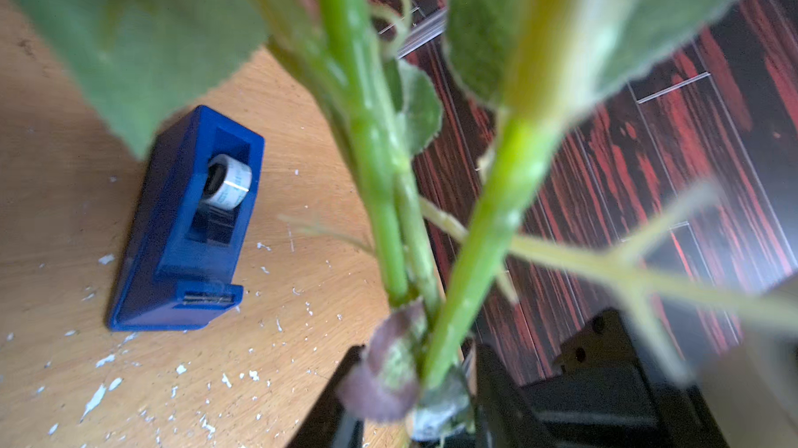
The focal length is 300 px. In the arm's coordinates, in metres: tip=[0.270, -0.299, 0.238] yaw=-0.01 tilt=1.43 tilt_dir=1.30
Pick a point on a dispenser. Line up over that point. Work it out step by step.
Dispenser: pixel (163, 242)
Spot straight below the gripper: (77, 434)
Error right in the picture ~ -0.034 m, after correcting for the viewing angle (in raw pixels, the point is right of the landing spot)
Error up in the picture ~ 0.087 m
Picture right, in the arm's axes = (cos(yaw), sin(yaw)) = (cos(-0.01), sin(-0.01)) = (1.000, -0.010)
Picture up, in the arm's axes = (-sin(yaw), cos(yaw)) = (0.010, 1.000)
Move = error right * picture right + error up * picture up = -0.034 * (1.000, -0.010) + 0.087 * (0.010, 1.000) = (-0.033, 0.087) m
Target = tip + move = (0.270, -0.299) + (-0.033, 0.087) = (0.237, -0.212) m
Distance to move = sqrt((-0.033)**2 + 0.087**2) = 0.093 m
Lined up before the move (within 0.02 m)? 0.093 >= 0.02, so no
